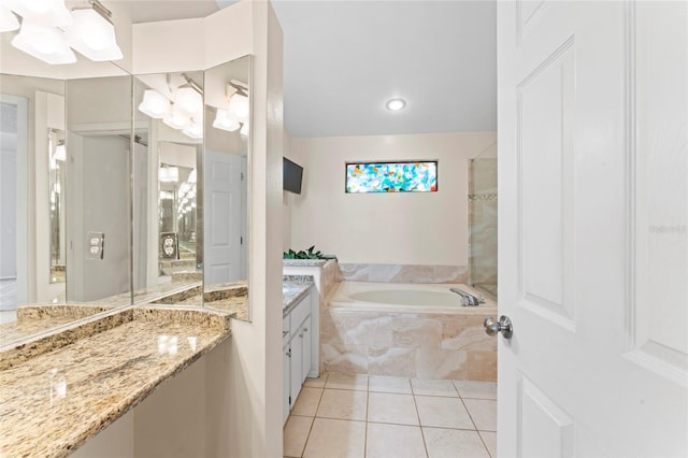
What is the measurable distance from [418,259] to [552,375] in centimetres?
270

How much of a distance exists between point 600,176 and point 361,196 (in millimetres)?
2894

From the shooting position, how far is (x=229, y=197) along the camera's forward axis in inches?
45.6

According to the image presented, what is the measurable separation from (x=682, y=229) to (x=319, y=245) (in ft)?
10.4

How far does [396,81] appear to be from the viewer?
2510mm

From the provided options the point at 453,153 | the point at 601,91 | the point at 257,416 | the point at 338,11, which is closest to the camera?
the point at 601,91

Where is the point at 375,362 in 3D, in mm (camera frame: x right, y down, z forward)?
(259, 1095, 2354)

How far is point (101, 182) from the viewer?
117 cm

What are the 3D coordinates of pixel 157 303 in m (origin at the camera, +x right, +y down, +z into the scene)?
(-0.81, 0.32, 1.25)

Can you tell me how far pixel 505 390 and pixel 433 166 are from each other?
2.81m

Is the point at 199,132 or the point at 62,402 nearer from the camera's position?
the point at 62,402

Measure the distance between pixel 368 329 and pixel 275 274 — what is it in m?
1.41

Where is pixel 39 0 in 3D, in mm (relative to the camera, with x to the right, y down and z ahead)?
(-941, -706, 889)

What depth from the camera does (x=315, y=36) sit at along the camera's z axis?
6.75 ft

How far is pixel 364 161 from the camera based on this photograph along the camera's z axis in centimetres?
342

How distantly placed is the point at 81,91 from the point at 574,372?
5.71ft

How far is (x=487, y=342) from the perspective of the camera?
2277 millimetres

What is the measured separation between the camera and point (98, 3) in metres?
1.07

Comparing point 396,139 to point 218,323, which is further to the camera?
point 396,139

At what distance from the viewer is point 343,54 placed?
223 centimetres

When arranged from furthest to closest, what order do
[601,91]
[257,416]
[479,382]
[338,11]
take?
[479,382]
[338,11]
[257,416]
[601,91]

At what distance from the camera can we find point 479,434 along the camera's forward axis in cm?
172

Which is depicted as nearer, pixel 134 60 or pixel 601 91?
pixel 601 91
